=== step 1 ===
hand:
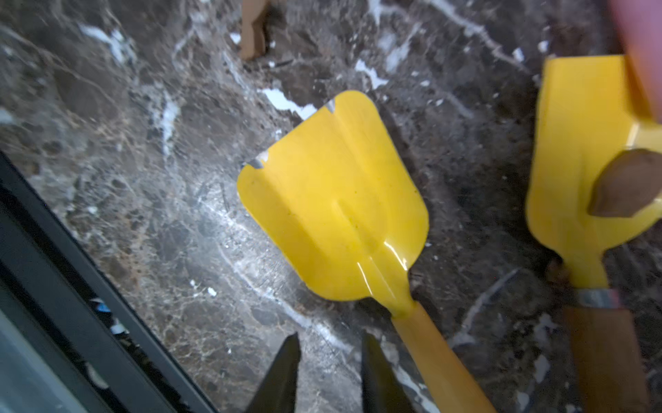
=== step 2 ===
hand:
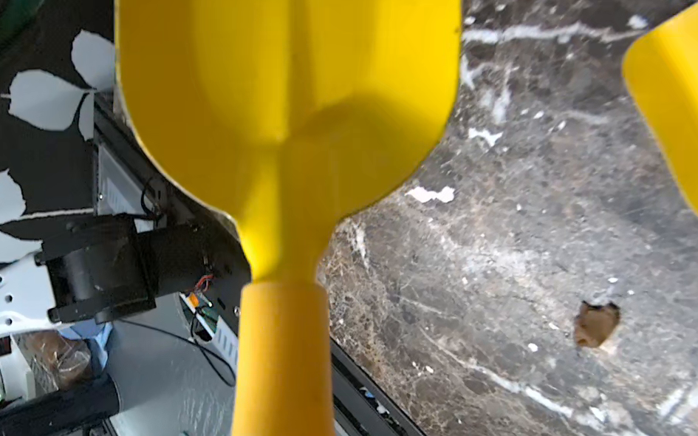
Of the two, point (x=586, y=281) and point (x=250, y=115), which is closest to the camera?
Point (x=250, y=115)

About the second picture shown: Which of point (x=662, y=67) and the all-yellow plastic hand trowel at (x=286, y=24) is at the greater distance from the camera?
Point (x=662, y=67)

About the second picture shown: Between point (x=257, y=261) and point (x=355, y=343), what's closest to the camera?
Point (x=257, y=261)

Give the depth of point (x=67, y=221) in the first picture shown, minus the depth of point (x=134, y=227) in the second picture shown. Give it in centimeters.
-30.9 centimetres

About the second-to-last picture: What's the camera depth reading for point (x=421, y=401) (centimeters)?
Roughly 13.3 centimetres

